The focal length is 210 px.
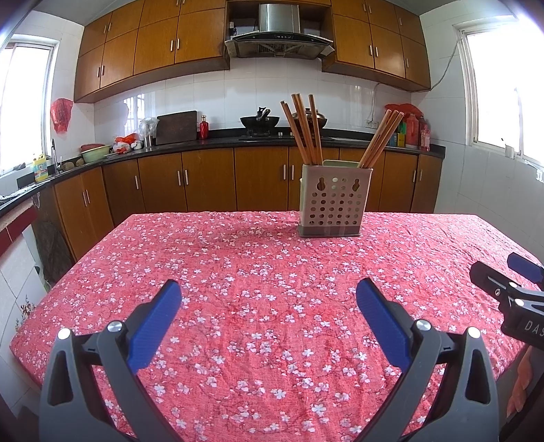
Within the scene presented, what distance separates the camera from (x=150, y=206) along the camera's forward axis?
1.478m

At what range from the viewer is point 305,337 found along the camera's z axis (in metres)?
0.203

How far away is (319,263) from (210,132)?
1.842 m

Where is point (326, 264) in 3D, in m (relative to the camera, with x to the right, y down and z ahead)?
(0.088, 0.070, 0.328)

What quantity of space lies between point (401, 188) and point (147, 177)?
2065 mm

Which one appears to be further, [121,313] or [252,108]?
[252,108]

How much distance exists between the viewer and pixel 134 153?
1350 mm

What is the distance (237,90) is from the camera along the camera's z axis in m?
1.682

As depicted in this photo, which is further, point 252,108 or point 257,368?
point 252,108

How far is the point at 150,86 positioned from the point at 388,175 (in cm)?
238.0

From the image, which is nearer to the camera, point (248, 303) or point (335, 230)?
point (248, 303)

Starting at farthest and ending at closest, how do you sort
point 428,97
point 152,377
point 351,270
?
point 428,97
point 351,270
point 152,377

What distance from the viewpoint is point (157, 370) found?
148mm

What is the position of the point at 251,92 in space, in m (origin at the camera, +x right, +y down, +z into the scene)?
(-0.183, -1.185, 1.703)

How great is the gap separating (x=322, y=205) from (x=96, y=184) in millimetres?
1731

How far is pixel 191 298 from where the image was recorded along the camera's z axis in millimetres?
252

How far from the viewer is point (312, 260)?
340mm

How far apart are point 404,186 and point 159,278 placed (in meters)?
1.895

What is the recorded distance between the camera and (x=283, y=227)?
449 mm

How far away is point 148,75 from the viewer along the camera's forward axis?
4.223 feet

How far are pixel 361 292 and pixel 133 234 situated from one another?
475 millimetres

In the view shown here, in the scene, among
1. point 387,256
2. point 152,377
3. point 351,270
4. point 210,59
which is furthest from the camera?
point 210,59

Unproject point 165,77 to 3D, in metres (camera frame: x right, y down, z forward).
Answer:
(-1.001, -1.357, 1.483)
